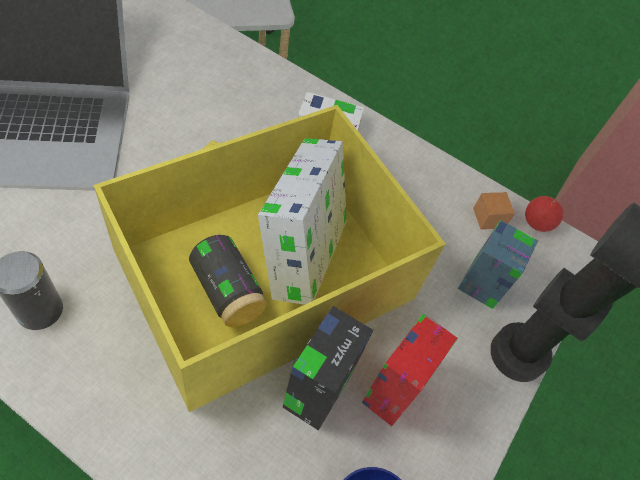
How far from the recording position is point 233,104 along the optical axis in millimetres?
1164

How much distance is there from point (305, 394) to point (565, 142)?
202.4 cm

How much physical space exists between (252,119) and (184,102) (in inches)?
5.42

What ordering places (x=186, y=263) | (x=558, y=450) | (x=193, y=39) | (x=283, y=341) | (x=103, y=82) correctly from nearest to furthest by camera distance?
1. (x=283, y=341)
2. (x=186, y=263)
3. (x=103, y=82)
4. (x=193, y=39)
5. (x=558, y=450)

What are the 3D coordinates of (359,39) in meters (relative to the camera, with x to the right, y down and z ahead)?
(0.174, -0.885, 2.588)

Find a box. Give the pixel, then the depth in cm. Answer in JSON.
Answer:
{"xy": [409, 369], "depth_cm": 73.6}

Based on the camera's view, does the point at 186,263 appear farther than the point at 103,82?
No

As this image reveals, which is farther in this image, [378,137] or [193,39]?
[193,39]

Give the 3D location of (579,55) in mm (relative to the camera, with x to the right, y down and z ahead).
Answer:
(1209, -859, 2731)

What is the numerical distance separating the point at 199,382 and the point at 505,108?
6.837 feet

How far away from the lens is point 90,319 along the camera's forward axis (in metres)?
0.883

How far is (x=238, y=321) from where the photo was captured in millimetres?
881

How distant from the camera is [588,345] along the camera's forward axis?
189.5cm

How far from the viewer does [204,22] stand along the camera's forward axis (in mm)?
1287

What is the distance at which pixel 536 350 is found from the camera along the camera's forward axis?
0.860 m

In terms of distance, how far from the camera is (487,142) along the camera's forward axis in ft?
7.679

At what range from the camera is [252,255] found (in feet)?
3.205

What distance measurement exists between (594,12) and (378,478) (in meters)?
2.907
